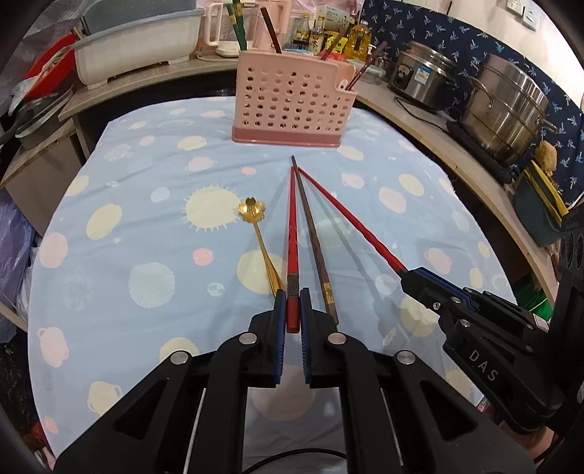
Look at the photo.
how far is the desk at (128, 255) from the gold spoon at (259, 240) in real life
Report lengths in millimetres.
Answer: 137 mm
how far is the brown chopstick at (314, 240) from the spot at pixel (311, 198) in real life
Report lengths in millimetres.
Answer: 65 mm
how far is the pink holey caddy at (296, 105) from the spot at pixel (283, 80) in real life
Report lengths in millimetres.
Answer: 47 mm
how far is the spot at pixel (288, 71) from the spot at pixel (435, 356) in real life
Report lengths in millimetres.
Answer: 381 mm
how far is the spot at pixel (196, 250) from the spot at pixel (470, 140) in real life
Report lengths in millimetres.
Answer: 761 mm
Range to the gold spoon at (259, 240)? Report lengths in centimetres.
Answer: 22.0 cm
